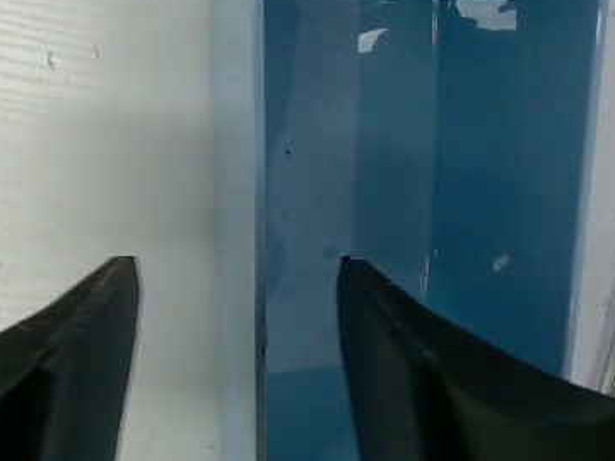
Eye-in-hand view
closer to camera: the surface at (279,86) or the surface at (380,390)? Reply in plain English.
The surface at (380,390) is nearer.
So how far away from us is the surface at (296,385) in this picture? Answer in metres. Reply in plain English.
Roughly 0.227 m.
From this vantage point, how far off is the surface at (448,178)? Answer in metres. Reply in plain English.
0.211 m, roughly.
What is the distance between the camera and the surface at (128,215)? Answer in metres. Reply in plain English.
It's about 0.199 m away.
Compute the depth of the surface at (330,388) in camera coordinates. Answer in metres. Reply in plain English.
0.231 m or so.
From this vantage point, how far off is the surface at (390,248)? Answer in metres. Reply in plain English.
Looks like 0.222 m.
